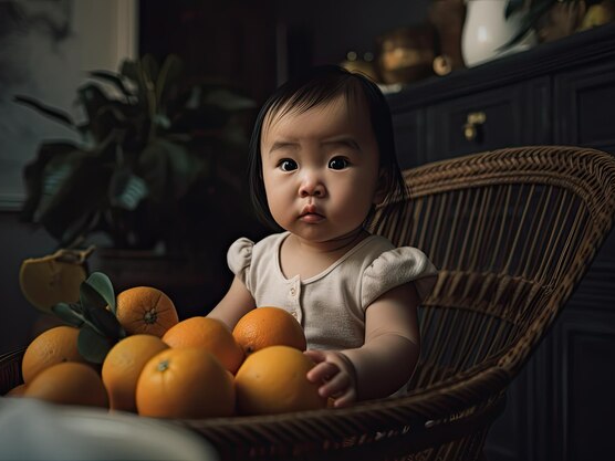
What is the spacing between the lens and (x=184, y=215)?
223cm

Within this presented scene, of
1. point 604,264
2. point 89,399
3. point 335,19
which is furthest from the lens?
point 335,19

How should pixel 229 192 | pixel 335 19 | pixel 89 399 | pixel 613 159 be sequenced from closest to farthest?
pixel 89 399 < pixel 613 159 < pixel 229 192 < pixel 335 19

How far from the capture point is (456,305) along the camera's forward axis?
103cm

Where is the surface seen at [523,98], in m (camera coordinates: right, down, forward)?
(0.45, -0.27, 1.38)

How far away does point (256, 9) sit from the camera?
10.3 feet

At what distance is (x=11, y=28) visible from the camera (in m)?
2.73

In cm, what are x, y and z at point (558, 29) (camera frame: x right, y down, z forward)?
(53, -43, 141)

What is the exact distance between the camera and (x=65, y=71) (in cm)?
288

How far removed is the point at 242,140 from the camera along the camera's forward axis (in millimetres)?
2246

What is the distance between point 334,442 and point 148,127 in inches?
72.4

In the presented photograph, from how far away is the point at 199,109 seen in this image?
223cm

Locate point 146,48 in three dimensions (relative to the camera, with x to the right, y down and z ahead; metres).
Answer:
(-0.75, -0.85, 3.04)

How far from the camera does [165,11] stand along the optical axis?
306cm

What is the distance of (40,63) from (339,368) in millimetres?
2644

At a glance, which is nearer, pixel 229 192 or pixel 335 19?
pixel 229 192

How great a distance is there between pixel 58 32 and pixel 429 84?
193cm

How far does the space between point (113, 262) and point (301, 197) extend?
1.43m

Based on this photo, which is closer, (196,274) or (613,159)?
(613,159)

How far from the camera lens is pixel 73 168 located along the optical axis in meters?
2.03

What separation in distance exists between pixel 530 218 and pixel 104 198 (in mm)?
1338

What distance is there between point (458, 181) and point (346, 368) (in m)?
0.56

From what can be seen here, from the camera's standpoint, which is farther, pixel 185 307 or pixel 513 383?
pixel 185 307
